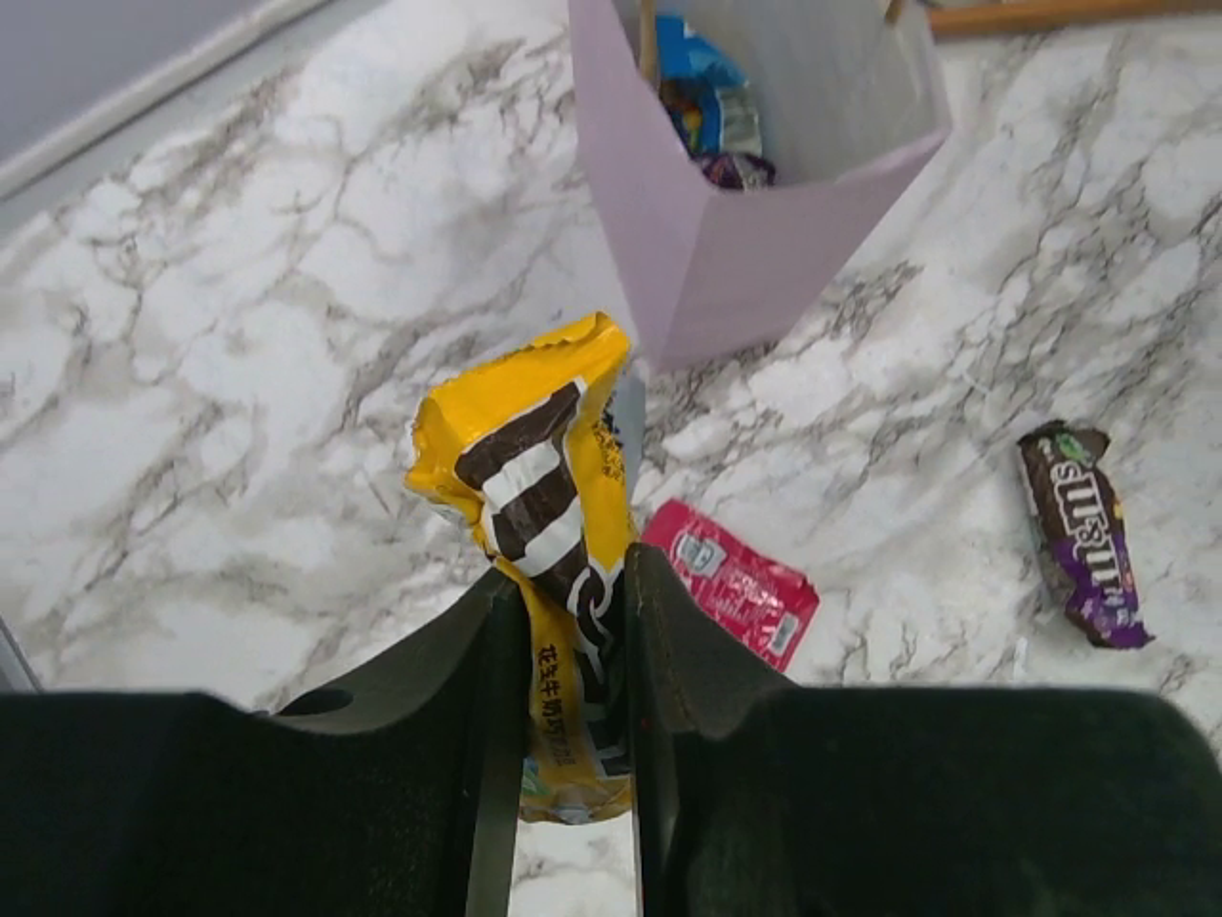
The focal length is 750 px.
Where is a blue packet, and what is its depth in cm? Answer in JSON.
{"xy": [707, 96], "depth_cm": 36.4}
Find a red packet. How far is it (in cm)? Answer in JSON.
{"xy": [757, 597], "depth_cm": 40.4}
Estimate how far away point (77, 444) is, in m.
0.429
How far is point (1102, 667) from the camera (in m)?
0.407
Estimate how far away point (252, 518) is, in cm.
42.3
